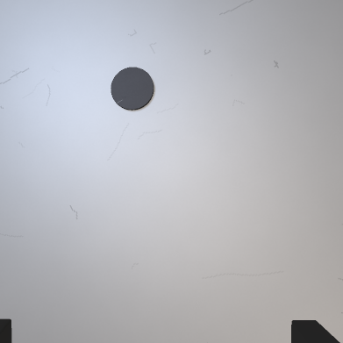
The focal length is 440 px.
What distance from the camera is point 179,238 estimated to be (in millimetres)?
219

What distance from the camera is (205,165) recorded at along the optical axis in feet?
0.724

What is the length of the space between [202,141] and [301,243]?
69mm

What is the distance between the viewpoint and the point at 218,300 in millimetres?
216

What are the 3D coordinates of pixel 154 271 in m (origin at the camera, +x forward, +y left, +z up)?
(0.219, 0.008, -0.050)

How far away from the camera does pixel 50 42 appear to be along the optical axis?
0.756ft

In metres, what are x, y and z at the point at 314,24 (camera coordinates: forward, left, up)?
(0.222, -0.072, 0.074)

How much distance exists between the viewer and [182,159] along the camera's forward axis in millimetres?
222

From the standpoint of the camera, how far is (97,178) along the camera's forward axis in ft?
0.734

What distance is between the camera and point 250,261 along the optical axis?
21.6cm

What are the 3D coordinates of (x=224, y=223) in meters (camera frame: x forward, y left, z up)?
(0.218, -0.026, -0.026)

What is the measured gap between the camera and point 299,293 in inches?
8.41

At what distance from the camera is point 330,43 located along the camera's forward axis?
0.725 ft
